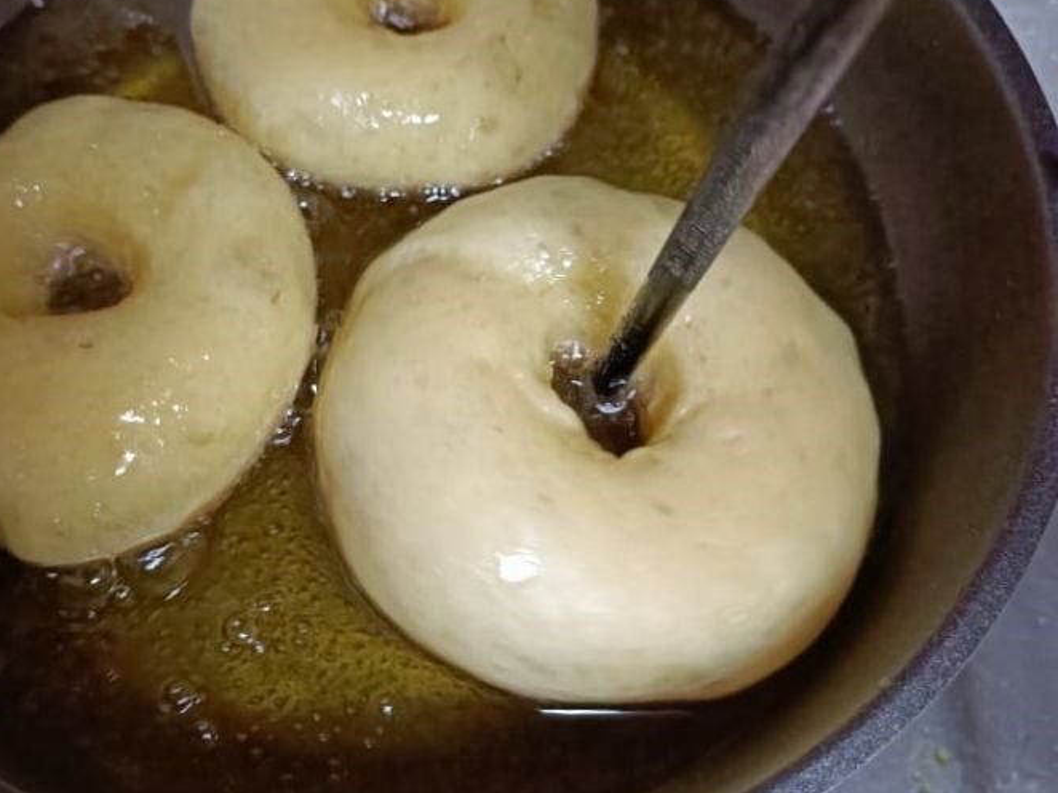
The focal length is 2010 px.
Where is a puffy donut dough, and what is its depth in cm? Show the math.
Pixel: (564, 504)
Edges: (334, 341), (857, 566)
Size in pixels = √((857 − 334)² + (566 − 341)²) = 569 px
Real size ≈ 10.3 cm
Depth = focal length × real size / size in pixels = 2010 × 10.3 / 569 = 36.4 cm
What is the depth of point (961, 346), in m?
0.393
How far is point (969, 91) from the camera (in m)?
0.393
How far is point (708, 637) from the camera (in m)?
0.356
